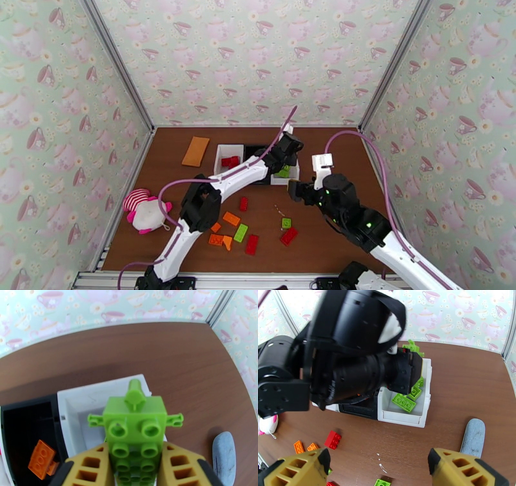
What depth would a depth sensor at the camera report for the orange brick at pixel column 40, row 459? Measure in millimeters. 142
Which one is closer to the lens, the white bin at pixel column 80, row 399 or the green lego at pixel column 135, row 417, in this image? green lego
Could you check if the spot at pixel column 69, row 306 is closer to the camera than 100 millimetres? No
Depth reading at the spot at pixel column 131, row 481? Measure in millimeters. 80
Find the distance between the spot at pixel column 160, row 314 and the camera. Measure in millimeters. 380
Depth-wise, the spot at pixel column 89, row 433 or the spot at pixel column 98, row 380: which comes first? spot at pixel column 89, row 433
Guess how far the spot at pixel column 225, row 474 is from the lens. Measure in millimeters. 164
